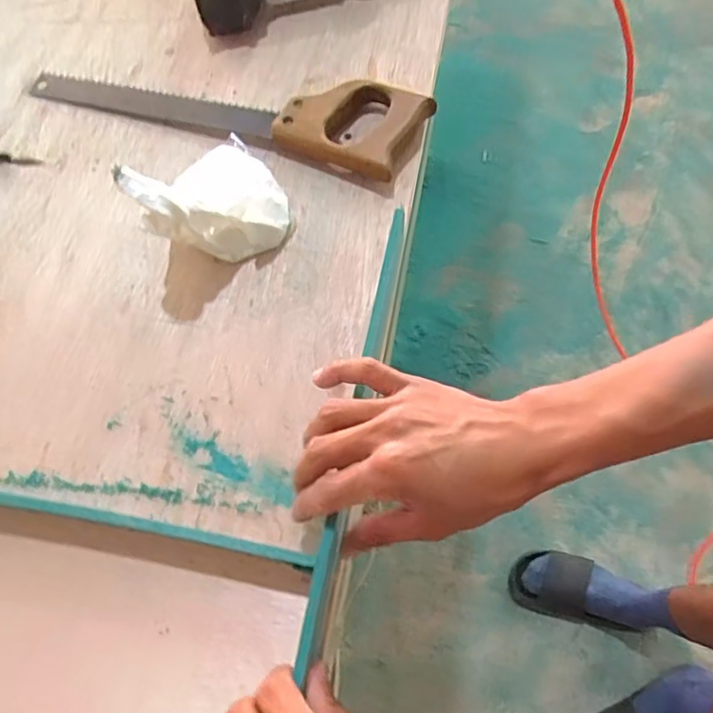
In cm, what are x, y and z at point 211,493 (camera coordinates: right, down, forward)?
(-10.2, 9.7, 41.1)

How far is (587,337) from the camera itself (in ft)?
4.19

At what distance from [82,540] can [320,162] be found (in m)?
0.35

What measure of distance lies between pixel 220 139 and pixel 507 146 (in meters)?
1.16

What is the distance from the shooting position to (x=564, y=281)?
4.383ft

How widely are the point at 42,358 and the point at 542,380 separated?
3.437 feet

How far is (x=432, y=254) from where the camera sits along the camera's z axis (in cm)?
137.0

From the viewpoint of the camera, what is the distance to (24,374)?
456 millimetres

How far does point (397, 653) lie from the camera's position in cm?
105.5

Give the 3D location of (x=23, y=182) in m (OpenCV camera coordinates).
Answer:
(-0.301, -0.157, 0.528)

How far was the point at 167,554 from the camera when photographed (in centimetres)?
38.0

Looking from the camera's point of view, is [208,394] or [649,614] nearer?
[208,394]

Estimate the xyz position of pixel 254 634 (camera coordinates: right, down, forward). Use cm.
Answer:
(-6.2, 17.0, 35.7)

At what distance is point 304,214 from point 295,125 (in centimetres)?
8.0

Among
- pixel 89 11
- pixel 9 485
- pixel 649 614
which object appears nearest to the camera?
pixel 9 485

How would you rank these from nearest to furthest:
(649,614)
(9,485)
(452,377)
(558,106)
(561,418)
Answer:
(561,418) → (9,485) → (649,614) → (452,377) → (558,106)

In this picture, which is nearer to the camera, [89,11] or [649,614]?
[89,11]

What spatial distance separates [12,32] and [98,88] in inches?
5.34

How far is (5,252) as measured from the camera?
500 mm

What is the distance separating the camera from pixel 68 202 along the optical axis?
0.52m

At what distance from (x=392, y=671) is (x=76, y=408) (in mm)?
844

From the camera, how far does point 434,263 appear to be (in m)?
1.36
